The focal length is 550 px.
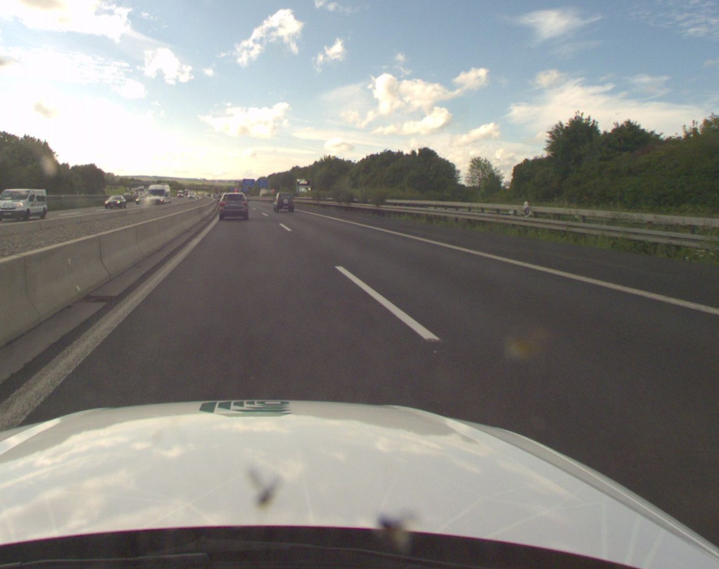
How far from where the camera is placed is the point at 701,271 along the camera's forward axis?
11.7 m

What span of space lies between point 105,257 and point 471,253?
345 inches

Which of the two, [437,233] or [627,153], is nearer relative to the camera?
[437,233]

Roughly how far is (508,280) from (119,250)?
7556 mm

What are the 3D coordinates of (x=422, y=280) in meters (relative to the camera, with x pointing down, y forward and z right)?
(-0.10, 10.20, 0.96)

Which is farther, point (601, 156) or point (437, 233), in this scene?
point (601, 156)

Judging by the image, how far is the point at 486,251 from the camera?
1498 cm

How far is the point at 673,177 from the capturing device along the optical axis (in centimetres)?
5131

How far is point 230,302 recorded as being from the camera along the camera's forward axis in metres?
7.79

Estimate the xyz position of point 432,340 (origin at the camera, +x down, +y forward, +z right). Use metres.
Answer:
(0.54, 6.20, 0.67)

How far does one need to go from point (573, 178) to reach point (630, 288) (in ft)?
186

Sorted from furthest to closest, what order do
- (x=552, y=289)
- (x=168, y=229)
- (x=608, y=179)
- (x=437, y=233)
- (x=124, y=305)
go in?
(x=608, y=179) > (x=437, y=233) > (x=168, y=229) > (x=552, y=289) > (x=124, y=305)

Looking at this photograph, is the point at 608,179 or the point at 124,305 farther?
the point at 608,179

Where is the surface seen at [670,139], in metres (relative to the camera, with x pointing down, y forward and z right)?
(-13.33, 55.74, 27.13)

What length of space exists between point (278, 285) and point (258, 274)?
1434 mm

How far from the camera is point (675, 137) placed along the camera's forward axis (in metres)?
57.5

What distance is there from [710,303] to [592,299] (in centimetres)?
132

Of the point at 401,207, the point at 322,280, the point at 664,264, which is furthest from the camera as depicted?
the point at 401,207

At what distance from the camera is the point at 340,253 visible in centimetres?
1438

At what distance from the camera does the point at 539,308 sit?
26.0 feet

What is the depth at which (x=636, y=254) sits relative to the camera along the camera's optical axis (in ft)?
47.4

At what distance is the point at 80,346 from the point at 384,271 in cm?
696

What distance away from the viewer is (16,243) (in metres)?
8.93
